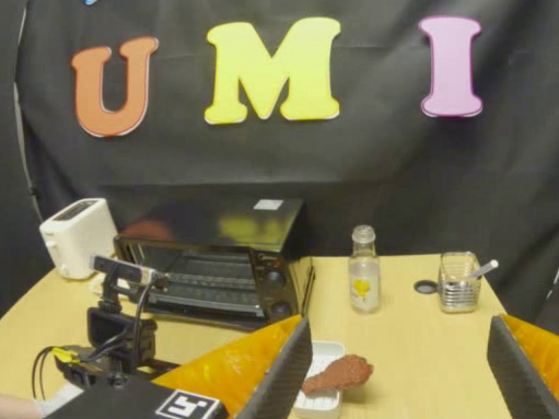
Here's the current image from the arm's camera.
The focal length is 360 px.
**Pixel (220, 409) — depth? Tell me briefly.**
Looking through the camera, pixel (220, 409) is about 8.0 cm away.

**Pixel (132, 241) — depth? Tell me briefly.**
Looking through the camera, pixel (132, 241) is about 62.3 cm away.

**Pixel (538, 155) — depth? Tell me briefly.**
Looking through the camera, pixel (538, 155) is about 73.3 cm away.

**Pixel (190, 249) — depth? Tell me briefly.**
Looking through the camera, pixel (190, 249) is about 58.4 cm away.

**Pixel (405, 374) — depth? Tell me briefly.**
Looking through the camera, pixel (405, 374) is about 46.1 cm away.

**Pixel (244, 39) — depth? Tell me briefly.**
Looking through the camera, pixel (244, 39) is about 79.5 cm away.

